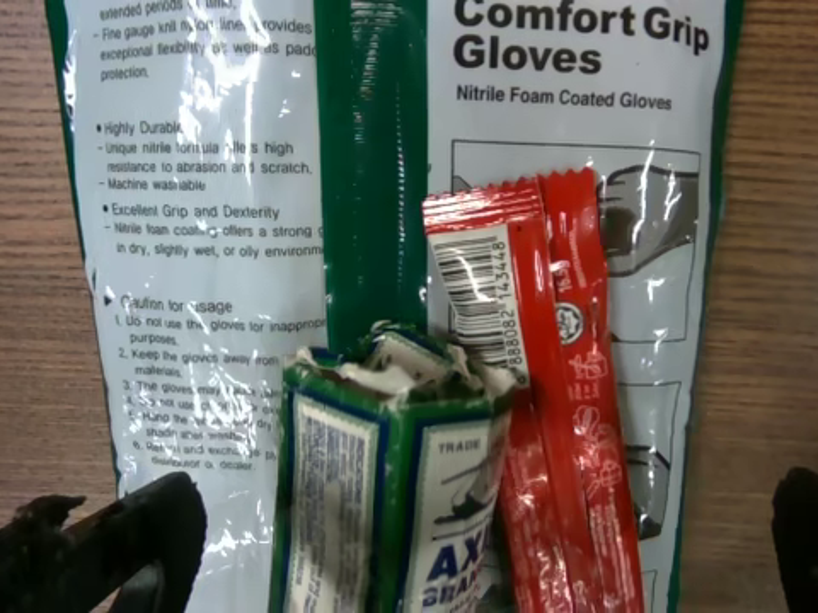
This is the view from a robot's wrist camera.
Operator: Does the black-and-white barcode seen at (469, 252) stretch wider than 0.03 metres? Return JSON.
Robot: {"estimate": false}
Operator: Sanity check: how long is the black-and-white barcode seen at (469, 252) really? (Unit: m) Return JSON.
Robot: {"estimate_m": 0.026}
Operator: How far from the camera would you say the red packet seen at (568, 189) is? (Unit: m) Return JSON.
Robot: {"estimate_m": 0.107}
